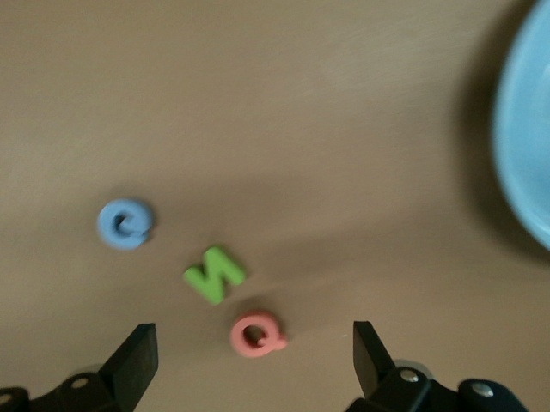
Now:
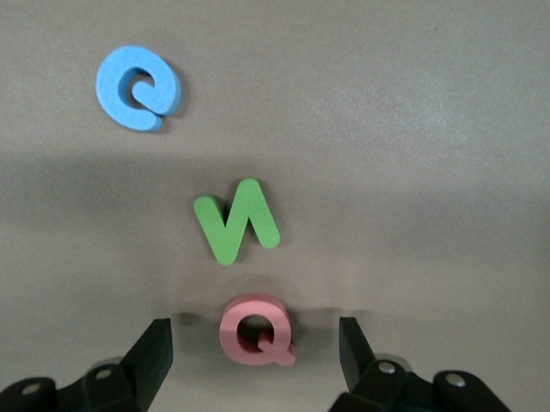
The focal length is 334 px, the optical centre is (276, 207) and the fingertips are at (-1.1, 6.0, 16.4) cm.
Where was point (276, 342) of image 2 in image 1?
[270, 336]
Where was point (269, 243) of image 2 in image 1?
[238, 280]
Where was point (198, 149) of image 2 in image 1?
[175, 244]
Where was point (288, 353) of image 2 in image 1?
[280, 340]
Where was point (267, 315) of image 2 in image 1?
[258, 323]
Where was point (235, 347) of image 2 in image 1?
[244, 349]
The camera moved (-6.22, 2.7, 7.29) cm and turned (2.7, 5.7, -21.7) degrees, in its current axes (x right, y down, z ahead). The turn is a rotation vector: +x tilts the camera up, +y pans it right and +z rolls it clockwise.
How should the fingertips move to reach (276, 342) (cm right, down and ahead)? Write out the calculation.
Same point in image 1: (270, 336)
Lens distortion: small
Without the rotation = (270, 336) rotated by (-2.7, -5.7, 21.7) degrees = (185, 338)
Shift in x = 185 - 276 = -91 px
Pixels from centre = 185 - 276 = -91 px
Depth = (focal length * move right - pixels from centre * move ahead) / shift = (334 * (-6.22) - (-91) * 7.29) / (-91) = (-2077.48 - (-663.39)) / (-91) = -1414.09 / (-91) = 15.5 cm
Right of the camera = (x - centre x) * depth / focal length = (276 - 276) * 15.5 / 334 = 0.0 cm
Down from the camera = (y - centre y) * depth / focal length = (342 - 207) * 15.5 / 334 = 6.3 cm
From the fingertips = (right, down, depth) - fingertips = (0.0, 6.3, 15.5) - (-1.1, 6.0, 16.4) = (1.1, 0.3, -0.9) cm
Between the fingers? yes
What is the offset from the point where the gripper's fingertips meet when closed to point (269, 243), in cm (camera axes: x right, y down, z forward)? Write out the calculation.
Same point in image 1: (238, 280)
Lens distortion: small
Without the rotation = (238, 280) rotated by (-2.7, -5.7, 21.7) degrees = (176, 272)
Shift in x = 176 - 269 = -93 px
Pixels from centre = 176 - 276 = -100 px
Depth = (focal length * move right - pixels from centre * move ahead) / shift = (334 * (-6.22) - (-100) * 7.29) / (-93) = (-2077.48 - (-729)) / (-93) = -1348.48 / (-93) = 14.5 cm
Right of the camera = (x - centre x) * depth / focal length = (269 - 276) * 14.5 / 334 = -0.3 cm
Down from the camera = (y - centre y) * depth / focal length = (243 - 207) * 14.5 / 334 = 1.6 cm
From the fingertips = (right, down, depth) - fingertips = (-0.3, 1.6, 14.5) - (-1.1, 6.0, 16.4) = (0.8, -4.4, -1.9) cm
Between the fingers? no
